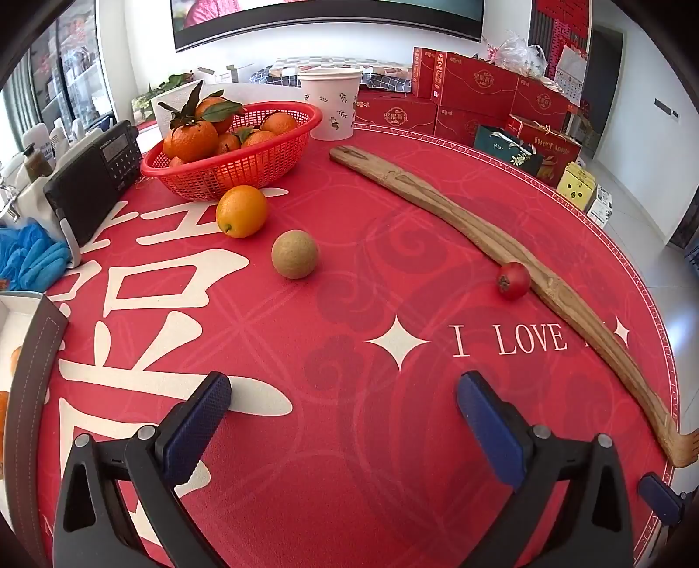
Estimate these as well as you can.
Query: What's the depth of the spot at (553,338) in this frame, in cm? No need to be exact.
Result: 12 cm
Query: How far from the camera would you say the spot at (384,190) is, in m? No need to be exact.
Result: 0.20 m
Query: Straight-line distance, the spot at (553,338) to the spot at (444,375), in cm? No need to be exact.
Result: 8 cm
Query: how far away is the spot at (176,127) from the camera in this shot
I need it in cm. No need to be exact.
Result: 17 cm
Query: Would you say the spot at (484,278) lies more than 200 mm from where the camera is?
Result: no
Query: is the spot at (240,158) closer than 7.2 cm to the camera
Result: no
